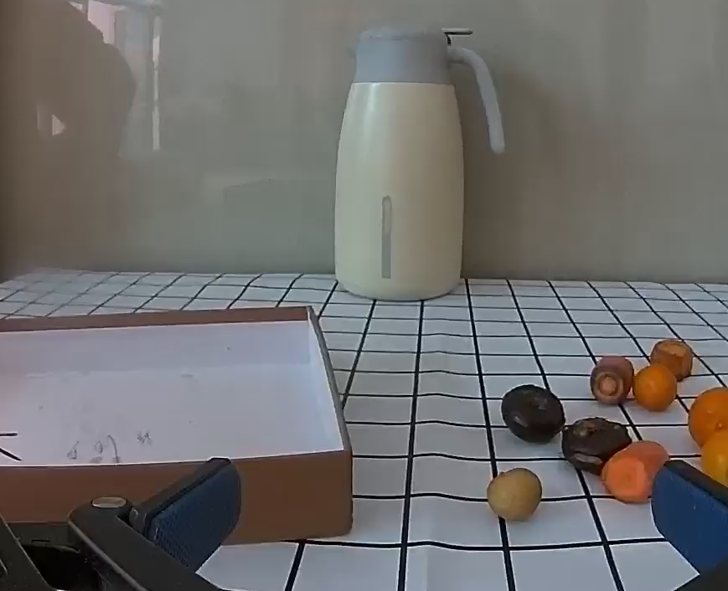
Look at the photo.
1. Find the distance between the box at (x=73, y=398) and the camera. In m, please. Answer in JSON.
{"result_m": 0.402}
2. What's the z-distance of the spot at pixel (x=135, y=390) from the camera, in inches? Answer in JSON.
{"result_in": 16.5}
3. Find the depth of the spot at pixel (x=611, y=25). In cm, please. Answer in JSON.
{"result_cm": 62.7}
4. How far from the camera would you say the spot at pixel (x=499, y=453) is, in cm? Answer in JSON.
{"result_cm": 34.6}
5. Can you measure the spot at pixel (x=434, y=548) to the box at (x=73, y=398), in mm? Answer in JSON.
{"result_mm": 276}
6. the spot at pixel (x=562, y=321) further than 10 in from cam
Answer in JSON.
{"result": true}
